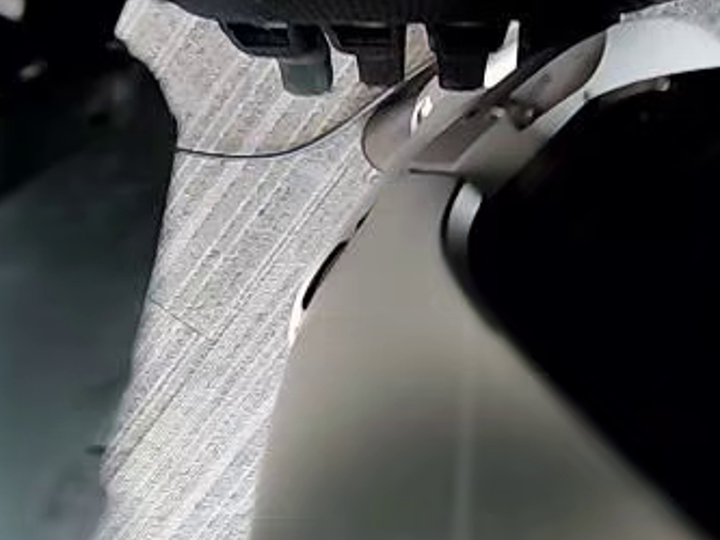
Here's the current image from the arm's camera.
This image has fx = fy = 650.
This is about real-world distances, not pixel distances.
A straight line from the spot at pixel (509, 417) to the spot at pixel (174, 523) would be 0.78 m long.
The depth of the spot at pixel (174, 523) is 0.76 m.
The scene depth at the spot at pixel (284, 515) is 0.07 m.
Comparing the spot at pixel (318, 232) with the spot at pixel (509, 417), the nearer to the camera is the spot at pixel (509, 417).
Looking through the camera, the spot at pixel (215, 316) is about 0.67 m away.
From where the picture was taken, the spot at pixel (141, 411) is about 0.71 m away.
The spot at pixel (89, 204) lies at roughly 0.05 m from the camera.
